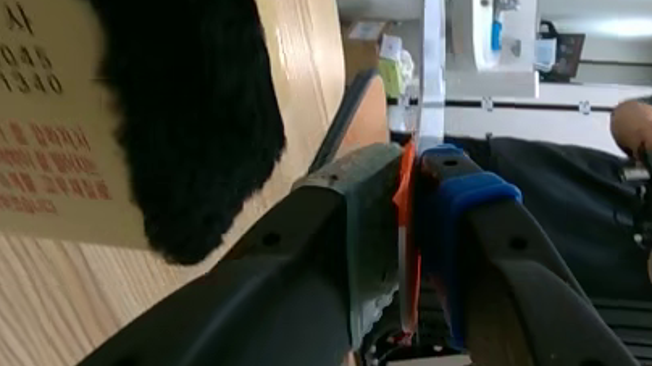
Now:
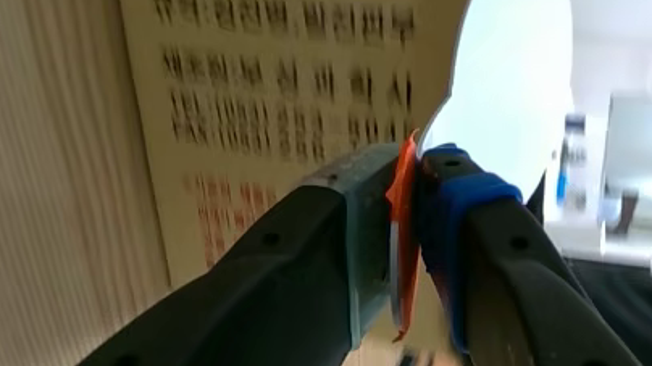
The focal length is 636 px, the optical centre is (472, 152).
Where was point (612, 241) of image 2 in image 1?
[549, 83]
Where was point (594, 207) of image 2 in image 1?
[529, 50]
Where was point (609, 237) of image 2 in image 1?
[545, 80]
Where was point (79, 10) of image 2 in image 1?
out of view
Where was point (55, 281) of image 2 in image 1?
out of view
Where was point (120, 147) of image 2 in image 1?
out of view
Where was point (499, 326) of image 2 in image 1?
on the gripper
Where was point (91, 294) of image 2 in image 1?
out of view
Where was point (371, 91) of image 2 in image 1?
out of view
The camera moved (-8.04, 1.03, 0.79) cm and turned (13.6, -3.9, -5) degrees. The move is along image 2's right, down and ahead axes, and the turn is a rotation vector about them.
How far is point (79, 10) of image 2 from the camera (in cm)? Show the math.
Same point in image 1: out of view, so can't triangulate
Depth by eye ≈ 15.9 cm
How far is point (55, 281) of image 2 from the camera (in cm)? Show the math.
Same point in image 1: out of view, so can't triangulate
Depth by eye ≈ 16.3 cm
